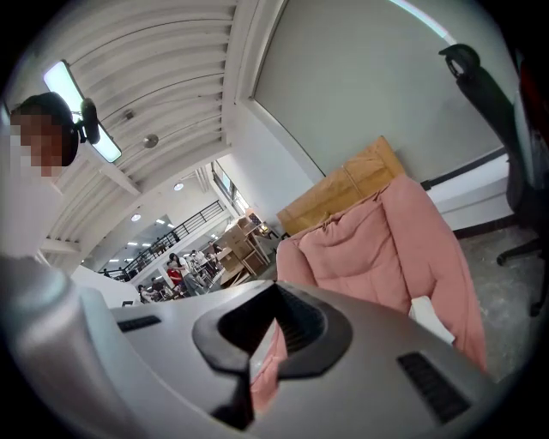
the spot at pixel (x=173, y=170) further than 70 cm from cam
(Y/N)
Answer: Y.
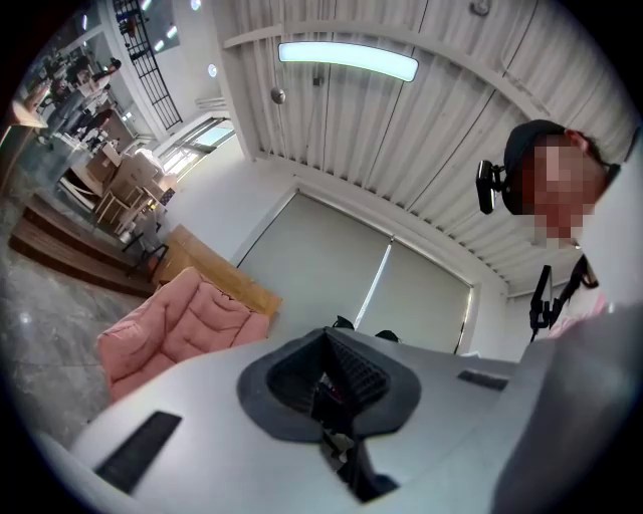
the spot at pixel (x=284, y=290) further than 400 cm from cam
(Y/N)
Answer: N.
